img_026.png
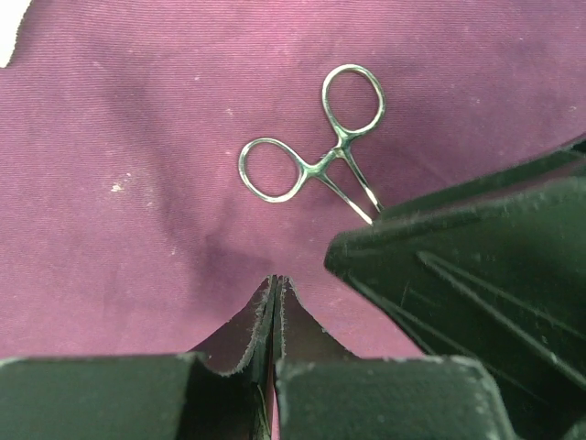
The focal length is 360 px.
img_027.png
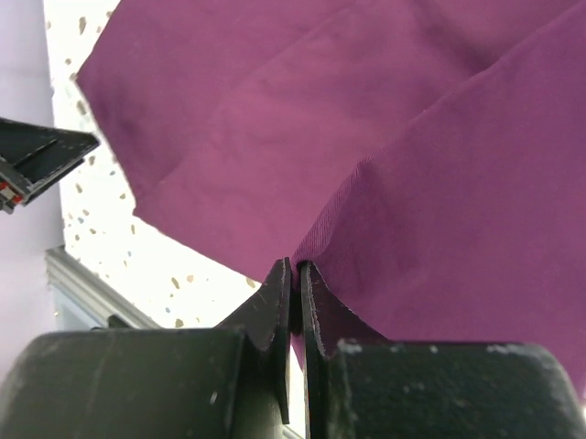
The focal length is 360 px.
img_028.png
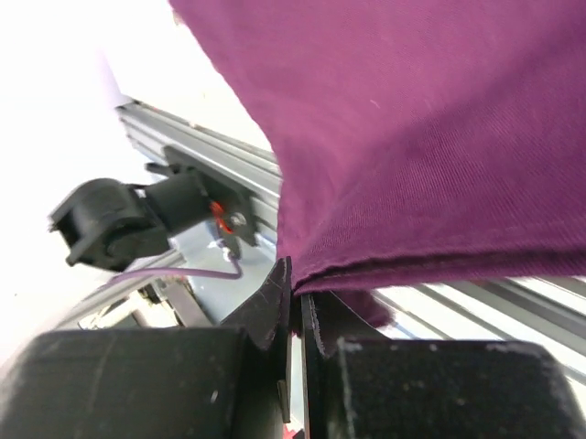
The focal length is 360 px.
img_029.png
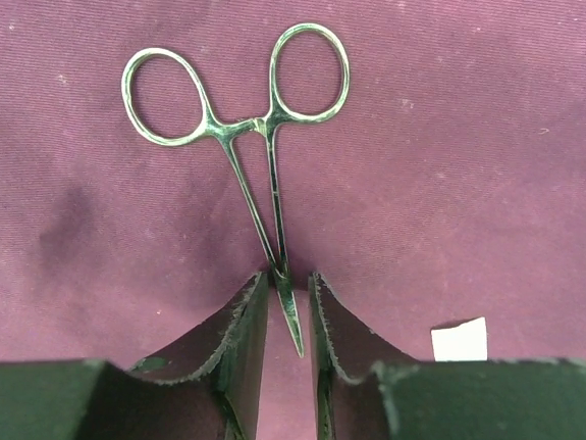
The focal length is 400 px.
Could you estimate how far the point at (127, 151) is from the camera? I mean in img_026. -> approximately 13.4 cm
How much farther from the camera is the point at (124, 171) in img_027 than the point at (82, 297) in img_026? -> 30.8 cm
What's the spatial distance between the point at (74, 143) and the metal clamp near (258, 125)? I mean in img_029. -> approximately 5.6 cm
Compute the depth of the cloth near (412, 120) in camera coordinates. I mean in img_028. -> approximately 16.8 cm
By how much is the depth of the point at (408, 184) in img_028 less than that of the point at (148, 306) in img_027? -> 38.4 cm
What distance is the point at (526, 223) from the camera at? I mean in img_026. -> approximately 8.3 cm
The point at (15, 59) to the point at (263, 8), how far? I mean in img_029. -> approximately 7.0 cm
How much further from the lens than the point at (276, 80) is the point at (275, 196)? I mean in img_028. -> approximately 7.4 cm
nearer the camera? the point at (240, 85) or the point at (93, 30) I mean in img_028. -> the point at (240, 85)
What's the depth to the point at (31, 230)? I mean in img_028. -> approximately 58.3 cm
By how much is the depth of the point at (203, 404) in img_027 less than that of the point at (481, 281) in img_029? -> 12.6 cm
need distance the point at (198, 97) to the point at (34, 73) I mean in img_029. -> approximately 4.5 cm
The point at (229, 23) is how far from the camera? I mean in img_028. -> approximately 24.5 cm
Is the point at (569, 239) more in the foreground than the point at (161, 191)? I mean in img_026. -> yep
